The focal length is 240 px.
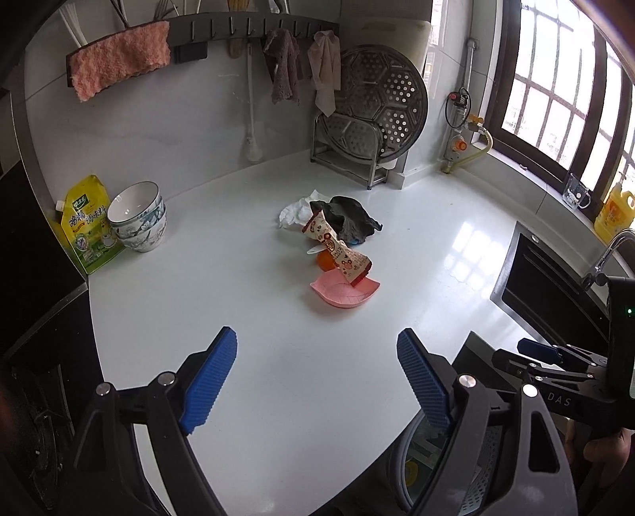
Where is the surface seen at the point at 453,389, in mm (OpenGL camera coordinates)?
(48, -44, -68)

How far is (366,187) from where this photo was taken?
58.9 cm

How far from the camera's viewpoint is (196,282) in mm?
354

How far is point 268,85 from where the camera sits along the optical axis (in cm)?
44.4

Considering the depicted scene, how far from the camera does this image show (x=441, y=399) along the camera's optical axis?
6.6 centimetres

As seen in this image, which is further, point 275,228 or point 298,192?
point 298,192

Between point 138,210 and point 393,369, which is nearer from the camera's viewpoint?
point 393,369

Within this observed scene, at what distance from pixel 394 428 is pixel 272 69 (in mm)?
656

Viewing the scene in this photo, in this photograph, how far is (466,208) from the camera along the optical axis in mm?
574

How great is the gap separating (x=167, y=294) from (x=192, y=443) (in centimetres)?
23.1

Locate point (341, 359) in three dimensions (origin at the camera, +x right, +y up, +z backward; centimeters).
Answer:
(3.0, -11.7, -28.9)

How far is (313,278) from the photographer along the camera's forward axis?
14.77 inches

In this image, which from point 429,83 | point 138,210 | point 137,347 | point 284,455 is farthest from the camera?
point 429,83

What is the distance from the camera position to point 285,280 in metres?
0.371

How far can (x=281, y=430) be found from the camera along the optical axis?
0.223 m

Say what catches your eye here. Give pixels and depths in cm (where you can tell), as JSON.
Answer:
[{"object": "crumpled dark grey plastic bag", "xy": [349, 218]}, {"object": "pink leaf-shaped plastic dish", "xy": [343, 291], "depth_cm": 35.8}]

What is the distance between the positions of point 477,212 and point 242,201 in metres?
0.625

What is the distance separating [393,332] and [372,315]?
1.59 inches
